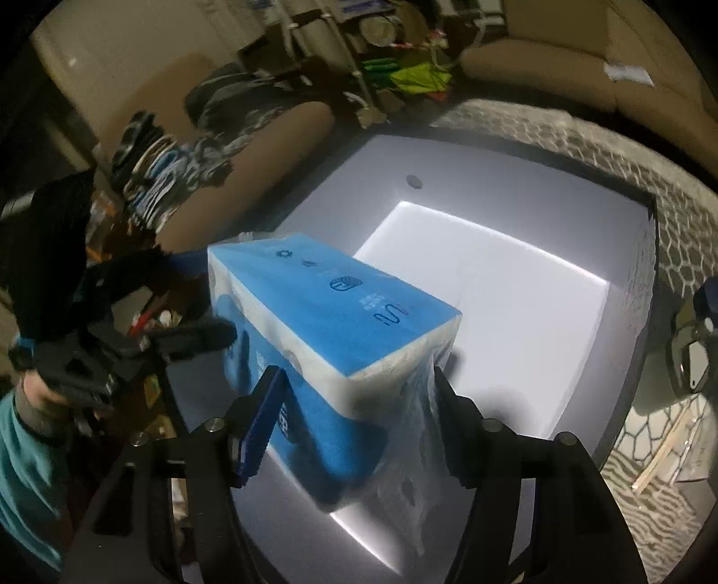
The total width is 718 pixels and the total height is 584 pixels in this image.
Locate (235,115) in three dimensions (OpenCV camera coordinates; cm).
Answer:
(-39.1, -61.1, 71.6)

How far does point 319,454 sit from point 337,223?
9.50 inches

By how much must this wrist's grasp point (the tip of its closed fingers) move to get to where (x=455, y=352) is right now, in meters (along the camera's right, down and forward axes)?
(0.090, 0.012, 0.102)

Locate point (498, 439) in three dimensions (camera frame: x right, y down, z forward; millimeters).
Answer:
(43, 41, 65)

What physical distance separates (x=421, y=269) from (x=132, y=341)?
265mm

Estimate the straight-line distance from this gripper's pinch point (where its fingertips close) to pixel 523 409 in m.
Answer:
0.156

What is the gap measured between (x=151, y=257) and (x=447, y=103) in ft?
4.484

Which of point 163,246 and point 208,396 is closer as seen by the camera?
point 208,396

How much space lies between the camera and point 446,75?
922 mm

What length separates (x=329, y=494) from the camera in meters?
0.121

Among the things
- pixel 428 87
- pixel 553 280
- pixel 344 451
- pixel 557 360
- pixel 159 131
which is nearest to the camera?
pixel 344 451

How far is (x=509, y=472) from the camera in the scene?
52 millimetres

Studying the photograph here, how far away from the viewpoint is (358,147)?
269 millimetres

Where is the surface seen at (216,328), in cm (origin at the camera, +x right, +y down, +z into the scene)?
(-6.9, 1.5, 12.7)

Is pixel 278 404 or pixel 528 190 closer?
pixel 278 404

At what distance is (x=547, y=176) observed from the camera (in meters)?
0.165

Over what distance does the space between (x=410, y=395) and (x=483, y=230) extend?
0.238 meters

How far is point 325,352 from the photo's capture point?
0.096m

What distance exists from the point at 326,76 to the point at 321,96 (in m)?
0.079

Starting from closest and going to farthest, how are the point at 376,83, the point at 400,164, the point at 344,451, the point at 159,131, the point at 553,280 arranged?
1. the point at 344,451
2. the point at 553,280
3. the point at 400,164
4. the point at 159,131
5. the point at 376,83

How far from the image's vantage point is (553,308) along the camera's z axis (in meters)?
0.206

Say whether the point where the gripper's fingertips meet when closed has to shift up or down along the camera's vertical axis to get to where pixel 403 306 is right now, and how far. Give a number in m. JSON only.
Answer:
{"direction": "up", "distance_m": 0.033}

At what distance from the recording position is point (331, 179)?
0.866 ft

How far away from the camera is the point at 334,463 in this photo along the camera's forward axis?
0.357 ft

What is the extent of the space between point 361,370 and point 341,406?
0.053 feet

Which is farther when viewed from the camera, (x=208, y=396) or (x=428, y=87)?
(x=428, y=87)

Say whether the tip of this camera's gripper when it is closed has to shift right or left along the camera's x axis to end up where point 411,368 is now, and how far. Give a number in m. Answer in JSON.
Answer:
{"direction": "right", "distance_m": 0.022}
